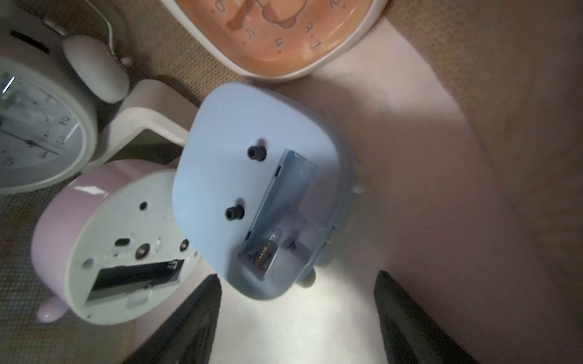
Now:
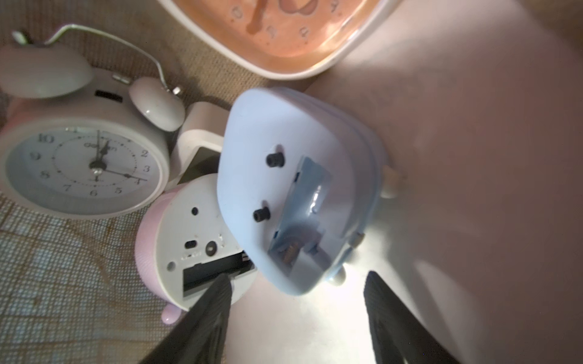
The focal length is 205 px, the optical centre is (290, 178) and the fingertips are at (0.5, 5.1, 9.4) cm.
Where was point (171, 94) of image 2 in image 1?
[117, 63]
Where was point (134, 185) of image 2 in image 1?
[37, 158]
